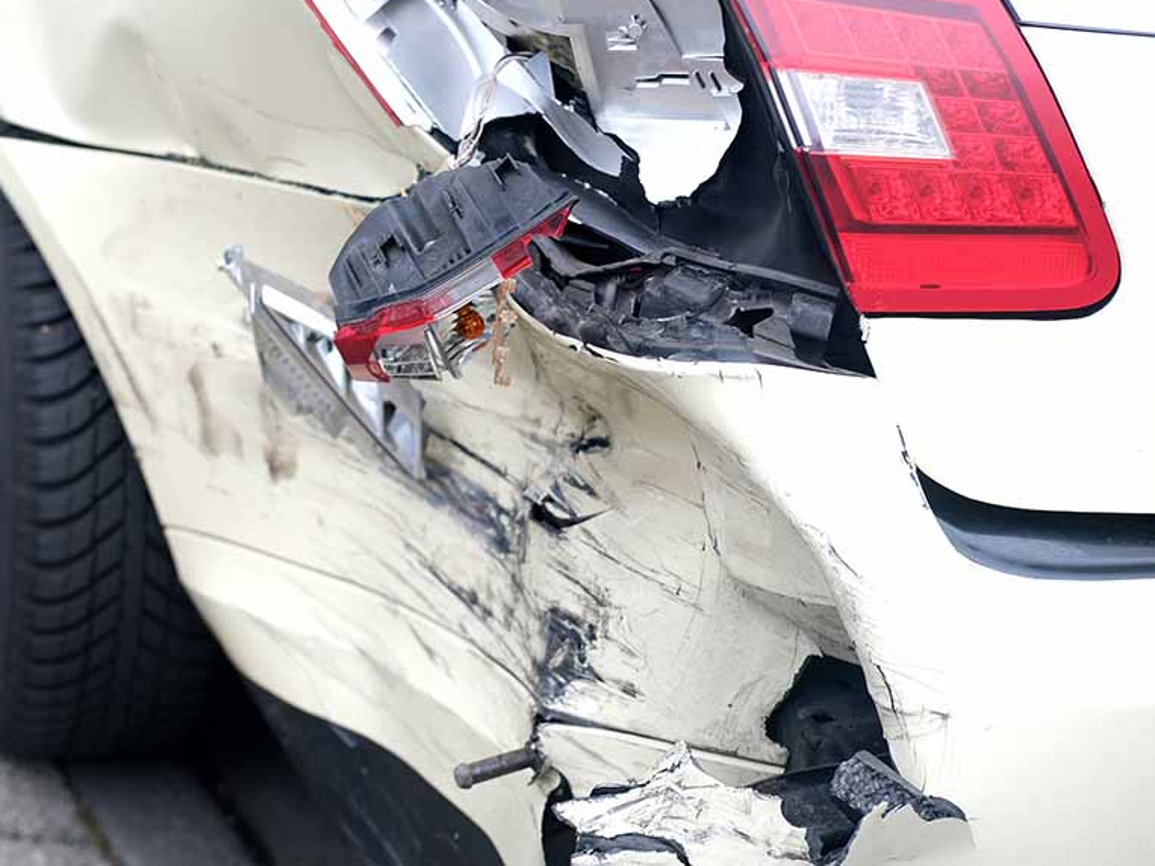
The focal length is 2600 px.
<question>What's the distance from my viewpoint to the chrome trim piece at <323, 367>?</question>
<answer>about 6.4ft</answer>
<question>Find the real distance, not the image one, between the cracked tail light lens at <924, 138> and the chrome trim piece at <323, 367>.</question>
<answer>about 1.7ft</answer>
<question>Say how far the dislodged light assembly at <439, 267> is from the spot at <569, 156>.</question>
<answer>about 0.4ft</answer>
<question>Report the depth value at the dislodged light assembly.</question>
<answer>about 5.6ft</answer>
